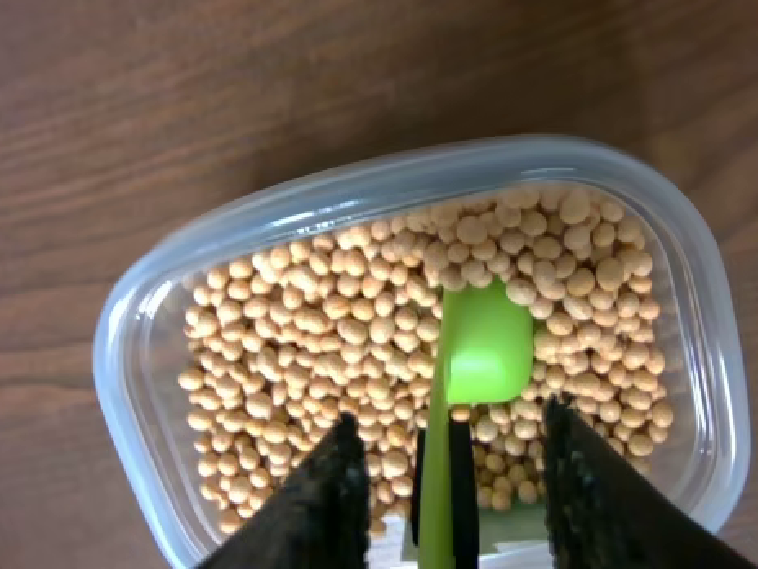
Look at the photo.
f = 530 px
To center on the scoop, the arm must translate right.
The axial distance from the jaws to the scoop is 44 mm.
